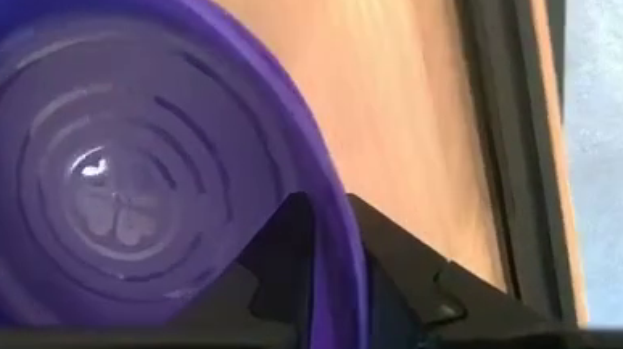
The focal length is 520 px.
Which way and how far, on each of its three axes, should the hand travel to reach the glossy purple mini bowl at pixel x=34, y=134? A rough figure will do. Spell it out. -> seven centimetres to the left; one centimetre up; three centimetres forward
